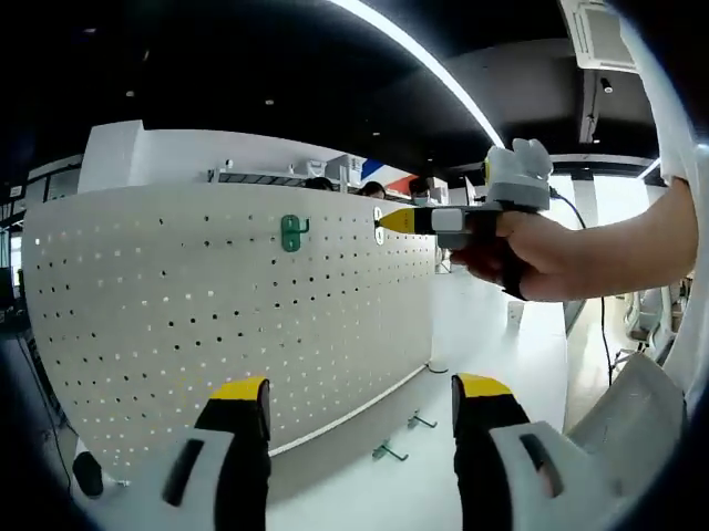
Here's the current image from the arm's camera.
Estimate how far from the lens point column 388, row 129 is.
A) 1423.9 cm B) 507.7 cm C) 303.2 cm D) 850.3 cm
C
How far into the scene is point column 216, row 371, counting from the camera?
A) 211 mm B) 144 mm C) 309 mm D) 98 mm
A
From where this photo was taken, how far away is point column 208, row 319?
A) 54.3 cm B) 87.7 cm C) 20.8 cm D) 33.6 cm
C
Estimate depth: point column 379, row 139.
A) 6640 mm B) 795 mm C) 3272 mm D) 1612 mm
C
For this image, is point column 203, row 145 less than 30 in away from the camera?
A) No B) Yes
A
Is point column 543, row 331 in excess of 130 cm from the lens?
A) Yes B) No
B
